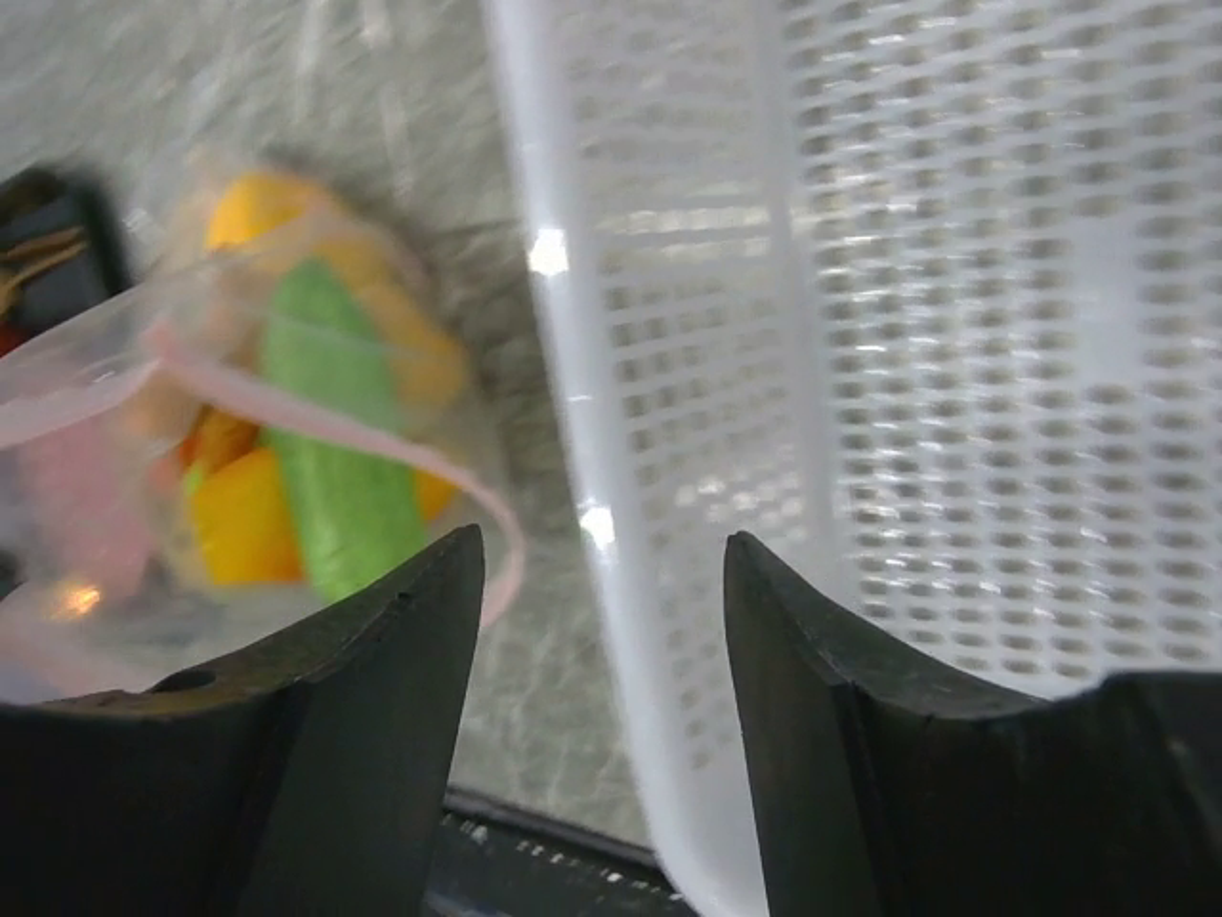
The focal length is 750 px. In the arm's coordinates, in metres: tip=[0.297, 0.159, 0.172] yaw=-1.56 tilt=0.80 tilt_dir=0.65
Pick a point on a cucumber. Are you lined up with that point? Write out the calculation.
Cucumber: pixel (354, 507)
Going straight down, the gripper lands at: (837, 412)
Error right in the image ~ -0.132 m
Error up in the image ~ -0.029 m
Image right, in the arm's axes = (cos(yaw), sin(yaw)) = (cos(-1.56), sin(-1.56)) = (0.011, -1.000)
Image up, in the arm's axes = (-sin(yaw), cos(yaw)) = (1.000, 0.011)
Move = error right * image right + error up * image up = -0.132 * (0.011, -1.000) + (-0.029) * (1.000, 0.011) = (-0.030, 0.132) m
Goal = tip + move = (0.297, 0.159) + (-0.030, 0.132) = (0.267, 0.291) m
Distance to move = sqrt((-0.030)**2 + 0.132**2) = 0.135 m
Lined up (within 0.02 m)? 0.135 >= 0.02, so no
